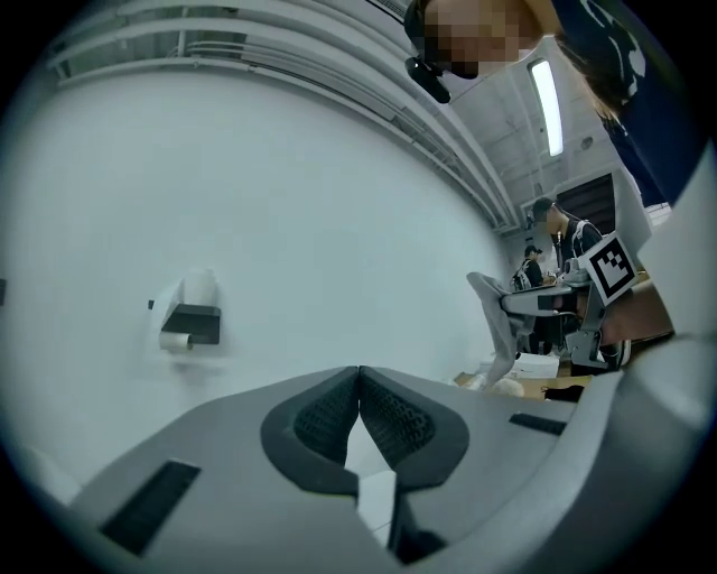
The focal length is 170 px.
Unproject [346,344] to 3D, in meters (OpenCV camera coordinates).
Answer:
(-0.043, 0.233, 0.624)

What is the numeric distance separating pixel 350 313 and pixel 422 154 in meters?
1.906

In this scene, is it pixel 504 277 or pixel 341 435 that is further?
pixel 504 277

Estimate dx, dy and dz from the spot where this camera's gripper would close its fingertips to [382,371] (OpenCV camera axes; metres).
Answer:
(0.007, 0.001, -0.013)

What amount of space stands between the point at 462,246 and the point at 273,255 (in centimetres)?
157.5

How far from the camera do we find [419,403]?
0.064 m

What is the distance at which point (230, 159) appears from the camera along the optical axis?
514 millimetres

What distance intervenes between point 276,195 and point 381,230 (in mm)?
529

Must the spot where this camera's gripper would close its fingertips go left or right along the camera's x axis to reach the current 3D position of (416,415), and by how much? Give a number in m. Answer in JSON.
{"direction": "right", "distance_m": 0.017}

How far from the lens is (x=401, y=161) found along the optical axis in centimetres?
122.6

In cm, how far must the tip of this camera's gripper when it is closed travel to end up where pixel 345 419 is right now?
4.1

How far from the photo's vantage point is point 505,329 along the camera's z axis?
0.672ft

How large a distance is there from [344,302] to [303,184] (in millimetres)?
551

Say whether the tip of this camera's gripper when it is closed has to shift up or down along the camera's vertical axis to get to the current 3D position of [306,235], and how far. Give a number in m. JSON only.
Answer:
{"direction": "up", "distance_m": 0.241}

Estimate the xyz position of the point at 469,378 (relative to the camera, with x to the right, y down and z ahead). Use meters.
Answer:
(0.726, 0.615, 0.902)

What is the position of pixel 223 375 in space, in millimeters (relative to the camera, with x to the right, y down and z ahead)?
(-402, 273, 393)

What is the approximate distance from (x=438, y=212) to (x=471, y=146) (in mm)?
1007

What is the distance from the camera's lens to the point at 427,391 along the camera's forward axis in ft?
0.236

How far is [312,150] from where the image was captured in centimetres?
74.8

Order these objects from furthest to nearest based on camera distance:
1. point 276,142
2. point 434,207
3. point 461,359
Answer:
1. point 434,207
2. point 461,359
3. point 276,142

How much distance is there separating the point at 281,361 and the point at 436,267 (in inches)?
40.55

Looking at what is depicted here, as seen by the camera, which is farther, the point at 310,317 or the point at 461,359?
the point at 461,359

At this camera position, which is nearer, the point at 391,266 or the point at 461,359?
the point at 391,266

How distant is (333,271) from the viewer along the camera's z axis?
66.2cm

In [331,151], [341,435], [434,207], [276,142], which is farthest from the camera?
[434,207]

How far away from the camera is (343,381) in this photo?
9.1cm

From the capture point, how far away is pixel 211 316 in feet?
1.164
